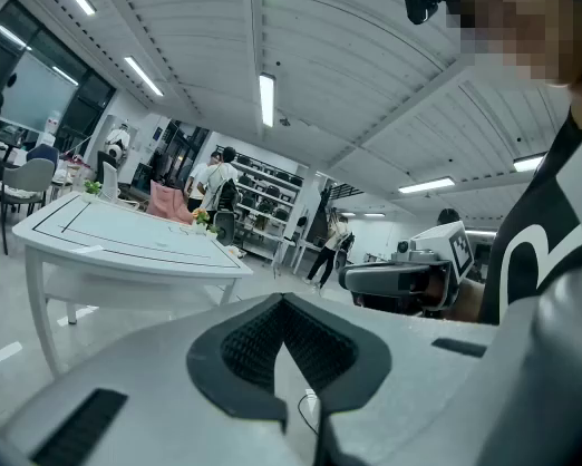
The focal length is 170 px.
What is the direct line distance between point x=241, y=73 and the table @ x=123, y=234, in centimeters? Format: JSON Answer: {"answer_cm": 284.6}
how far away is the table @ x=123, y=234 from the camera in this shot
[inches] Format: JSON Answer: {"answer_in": 17.5}
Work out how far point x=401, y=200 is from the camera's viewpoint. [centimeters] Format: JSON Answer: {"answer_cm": 418.2}
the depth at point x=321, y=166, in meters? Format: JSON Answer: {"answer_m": 4.166}
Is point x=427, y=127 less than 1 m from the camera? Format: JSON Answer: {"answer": false}
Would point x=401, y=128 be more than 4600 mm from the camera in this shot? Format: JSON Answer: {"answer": false}
